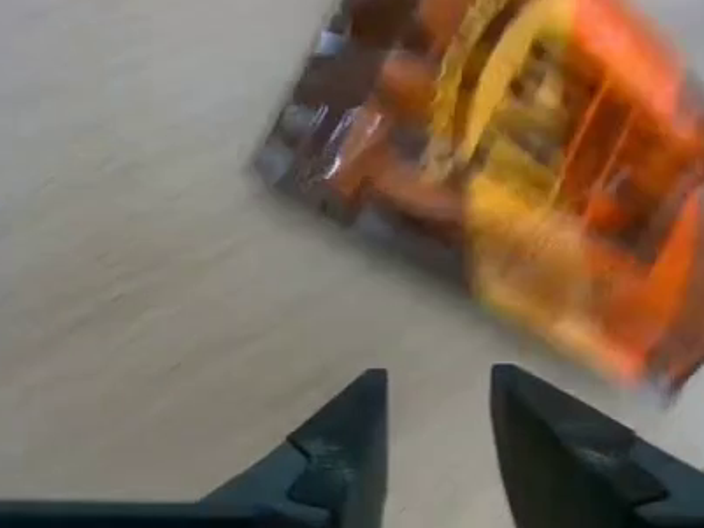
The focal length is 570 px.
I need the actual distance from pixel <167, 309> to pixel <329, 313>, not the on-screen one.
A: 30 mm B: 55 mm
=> A
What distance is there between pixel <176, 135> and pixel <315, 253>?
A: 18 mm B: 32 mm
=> B
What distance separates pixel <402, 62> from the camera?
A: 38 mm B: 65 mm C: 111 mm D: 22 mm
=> C
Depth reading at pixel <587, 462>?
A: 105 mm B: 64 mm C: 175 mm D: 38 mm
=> B
